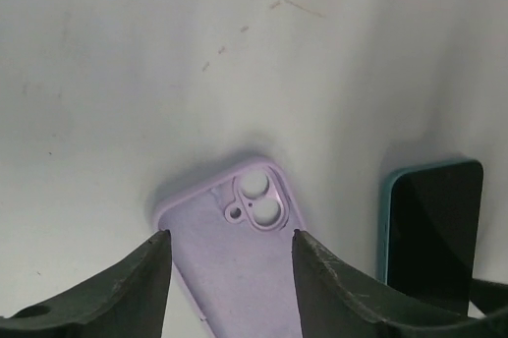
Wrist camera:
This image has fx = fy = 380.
Is the phone at pixel column 430, row 201 positioned to the left or right of the gripper in this frame? Reply in plain English.
Answer:
I'm going with right.
How far ahead of your fingertips is the phone at pixel column 430, row 201, counting only the way the gripper faces? Reply in plain English.
Answer:
Close to 6.0 cm.
